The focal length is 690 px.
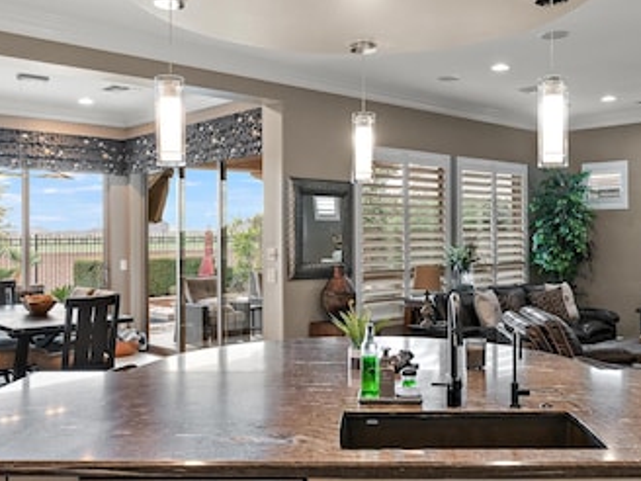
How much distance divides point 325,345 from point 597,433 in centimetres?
174

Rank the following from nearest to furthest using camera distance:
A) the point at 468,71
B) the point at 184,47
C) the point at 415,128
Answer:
the point at 184,47 < the point at 468,71 < the point at 415,128

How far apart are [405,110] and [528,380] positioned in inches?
194

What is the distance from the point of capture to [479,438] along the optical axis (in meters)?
2.26

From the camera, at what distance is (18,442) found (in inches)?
78.6

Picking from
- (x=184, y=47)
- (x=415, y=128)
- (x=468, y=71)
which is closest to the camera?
(x=184, y=47)

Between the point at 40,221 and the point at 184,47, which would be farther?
the point at 40,221

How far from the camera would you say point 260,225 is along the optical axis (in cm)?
692

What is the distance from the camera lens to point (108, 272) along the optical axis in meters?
8.98

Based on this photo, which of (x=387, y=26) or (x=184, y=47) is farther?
(x=184, y=47)

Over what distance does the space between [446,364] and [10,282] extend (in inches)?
231

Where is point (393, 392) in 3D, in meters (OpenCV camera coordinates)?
(0.26, 0.52, 2.39)

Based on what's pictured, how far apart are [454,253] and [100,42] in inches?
162

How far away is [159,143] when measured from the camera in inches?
105

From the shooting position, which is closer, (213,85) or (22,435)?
(22,435)

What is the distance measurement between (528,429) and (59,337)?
198 inches

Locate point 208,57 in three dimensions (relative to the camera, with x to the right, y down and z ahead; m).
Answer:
(-0.87, -1.42, 5.40)

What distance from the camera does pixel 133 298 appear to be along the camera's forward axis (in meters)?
8.89

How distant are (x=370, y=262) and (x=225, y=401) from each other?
4476mm

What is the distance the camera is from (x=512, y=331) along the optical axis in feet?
7.95

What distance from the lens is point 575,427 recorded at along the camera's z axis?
84.2 inches

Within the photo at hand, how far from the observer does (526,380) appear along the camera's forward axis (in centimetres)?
265

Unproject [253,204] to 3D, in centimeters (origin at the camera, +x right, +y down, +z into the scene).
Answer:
(-68, -37, 713)
